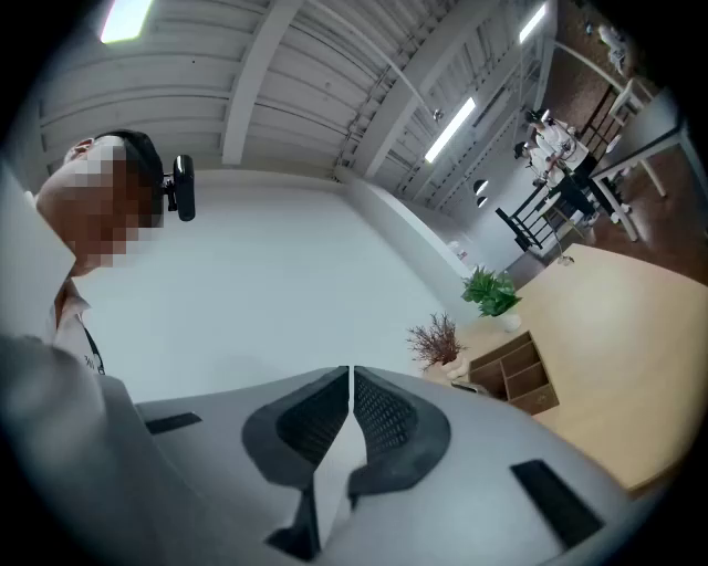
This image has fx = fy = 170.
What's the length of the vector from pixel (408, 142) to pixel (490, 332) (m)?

3.028

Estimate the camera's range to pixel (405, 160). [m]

2.563

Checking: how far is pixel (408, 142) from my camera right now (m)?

2.198

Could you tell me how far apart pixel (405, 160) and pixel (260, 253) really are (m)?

3.086

